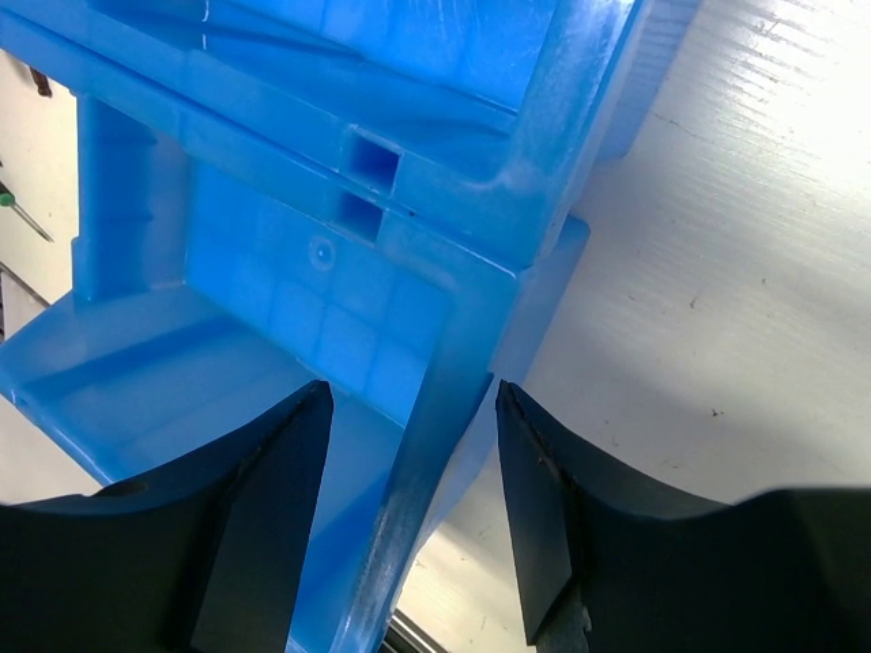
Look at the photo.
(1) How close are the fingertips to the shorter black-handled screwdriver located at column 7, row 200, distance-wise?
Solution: ~410 millimeters
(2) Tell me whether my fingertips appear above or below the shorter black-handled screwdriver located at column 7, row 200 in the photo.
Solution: below
